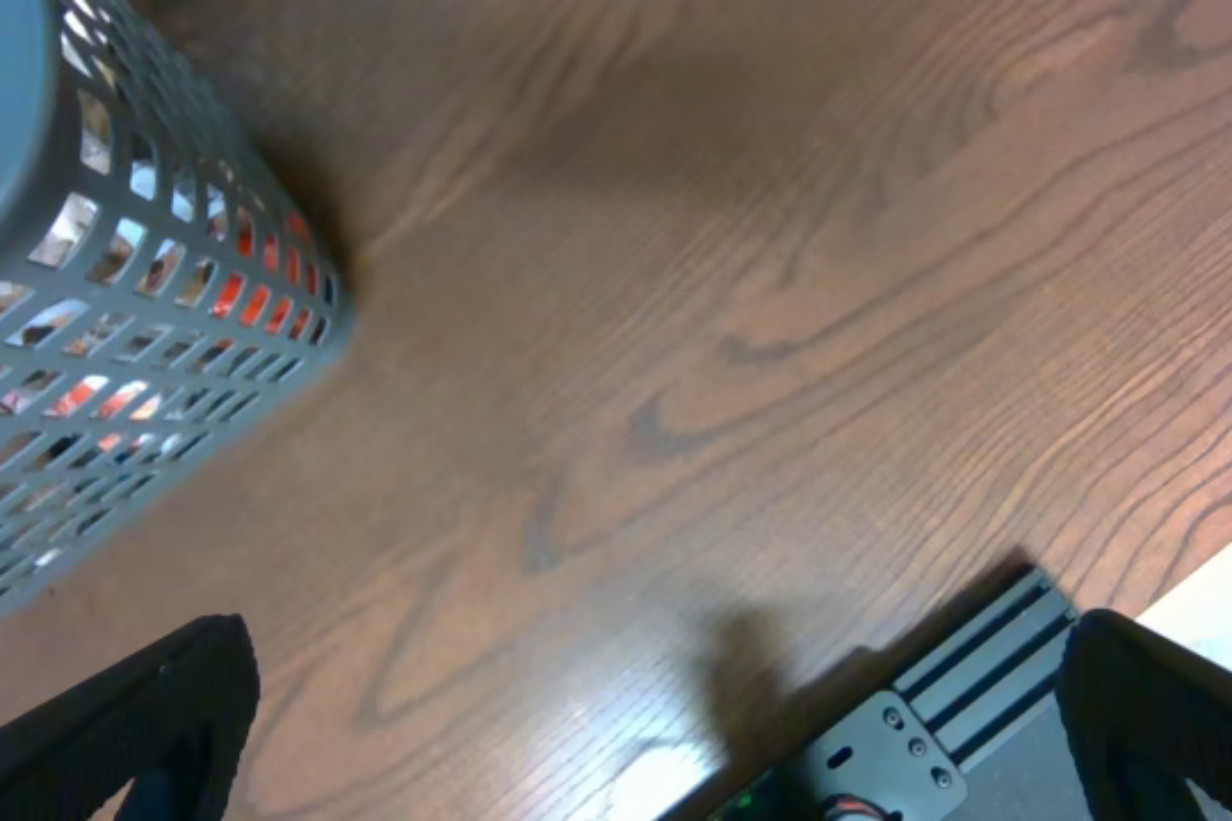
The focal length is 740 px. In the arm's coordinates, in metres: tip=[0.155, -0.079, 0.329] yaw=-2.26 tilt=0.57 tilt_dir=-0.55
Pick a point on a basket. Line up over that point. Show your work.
Basket: pixel (144, 311)
Spot straight below the gripper: (717, 545)
Gap right in the picture ≈ -0.223 m
Gap up in the picture ≈ 0.098 m
Picture right, in the arm's axes = (cos(yaw), sin(yaw)) = (cos(-2.26), sin(-2.26)) = (-0.636, -0.772)
Picture up, in the arm's axes = (-sin(yaw), cos(yaw)) = (0.772, -0.636)
Move = gap right × picture right + gap up × picture up = -0.223 × (-0.636, -0.772) + 0.098 × (0.772, -0.636) = (0.217, 0.110) m
New position = tip + move = (0.155, -0.079) + (0.217, 0.110) = (0.372, 0.031) m
Distance to move = √(0.217² + 0.110²) = 0.243 m
Lined up before the move (within 0.02 m)? 0.243 ≥ 0.02, so no
